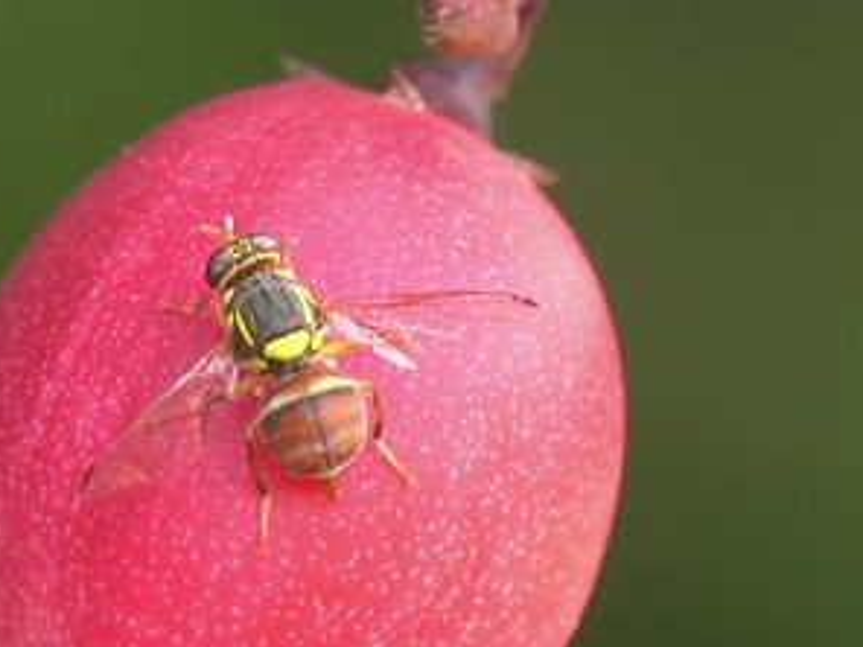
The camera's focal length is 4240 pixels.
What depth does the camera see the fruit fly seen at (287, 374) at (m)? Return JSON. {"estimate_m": 0.105}
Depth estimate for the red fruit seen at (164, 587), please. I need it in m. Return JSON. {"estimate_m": 0.107}
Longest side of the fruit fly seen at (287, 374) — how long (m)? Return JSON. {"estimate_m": 0.012}
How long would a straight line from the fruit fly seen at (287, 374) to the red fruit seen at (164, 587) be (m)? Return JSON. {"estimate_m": 0.006}
